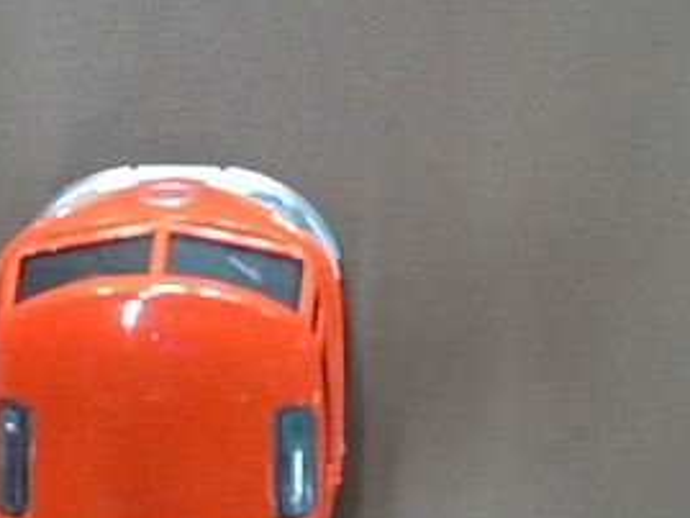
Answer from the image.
Guess how far the spot at pixel (434, 88) is from the lens. (Unit: millimetres) Reply in plain English.
The z-distance from the camera to the spot at pixel (434, 88) is 158 mm.
Looking at this photo, what's the depth of the bus @ (165, 411) (millimetres)? Reply in plain English.
Relative to the camera, the bus @ (165, 411) sits at a depth of 107 mm.
How far into the scene is the spot at pixel (332, 362), counting from the camera (millimetres)? Reply in plain English.
The range from the camera to the spot at pixel (332, 362) is 141 mm.
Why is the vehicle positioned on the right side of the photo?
The vehicle is actually on the left side of the photo.
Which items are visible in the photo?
A toy vehicle on a plain surface
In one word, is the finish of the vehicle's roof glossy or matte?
Glossy
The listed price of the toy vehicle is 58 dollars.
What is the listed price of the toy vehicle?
The listed price of the toy vehicle is 58 dollars.
